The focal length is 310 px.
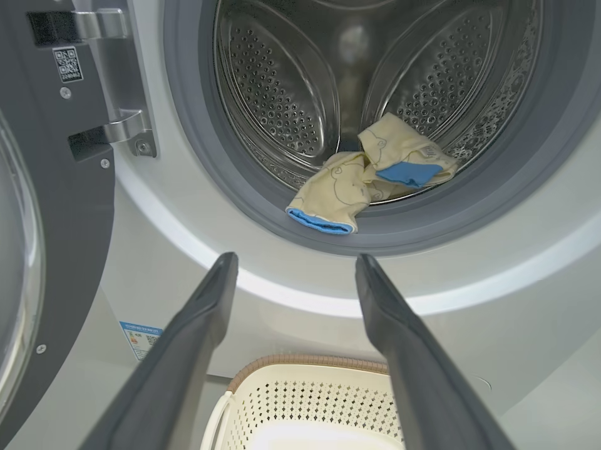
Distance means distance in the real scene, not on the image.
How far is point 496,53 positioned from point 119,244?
616 mm

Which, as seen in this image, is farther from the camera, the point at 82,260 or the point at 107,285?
the point at 107,285

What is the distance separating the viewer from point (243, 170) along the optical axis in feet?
0.94

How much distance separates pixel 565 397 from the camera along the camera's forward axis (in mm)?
517

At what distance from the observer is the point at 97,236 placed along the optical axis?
0.785 ft

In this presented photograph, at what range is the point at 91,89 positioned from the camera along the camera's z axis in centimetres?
20.0

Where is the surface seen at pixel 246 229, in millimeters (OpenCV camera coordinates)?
(-54, 5, 313)

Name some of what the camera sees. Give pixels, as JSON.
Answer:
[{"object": "drum", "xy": [283, 94]}]

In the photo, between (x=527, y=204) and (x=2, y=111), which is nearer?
(x=2, y=111)

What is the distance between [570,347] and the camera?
0.35m

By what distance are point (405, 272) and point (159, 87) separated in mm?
290

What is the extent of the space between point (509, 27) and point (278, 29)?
363 millimetres

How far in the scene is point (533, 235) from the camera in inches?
11.25

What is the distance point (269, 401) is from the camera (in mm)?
425

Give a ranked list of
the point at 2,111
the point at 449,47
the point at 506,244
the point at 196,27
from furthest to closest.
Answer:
1. the point at 449,47
2. the point at 506,244
3. the point at 196,27
4. the point at 2,111

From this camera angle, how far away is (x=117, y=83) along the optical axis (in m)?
0.23

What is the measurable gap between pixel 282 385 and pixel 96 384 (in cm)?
29.6

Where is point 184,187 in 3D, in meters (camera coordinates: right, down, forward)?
(-0.108, -0.036, 0.286)
